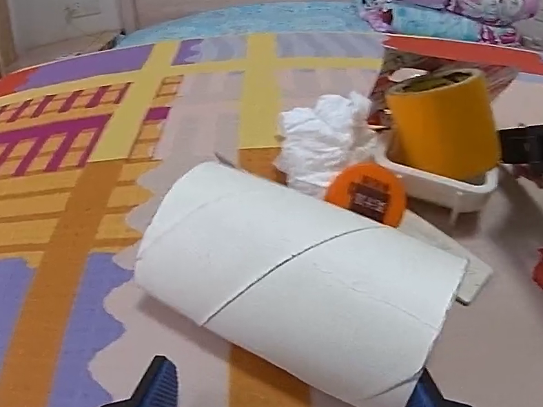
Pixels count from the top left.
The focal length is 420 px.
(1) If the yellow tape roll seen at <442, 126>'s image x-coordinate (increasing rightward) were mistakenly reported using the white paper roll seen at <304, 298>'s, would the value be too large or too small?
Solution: Too small.
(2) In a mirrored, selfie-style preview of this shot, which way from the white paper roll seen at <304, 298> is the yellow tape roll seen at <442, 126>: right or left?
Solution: Left.
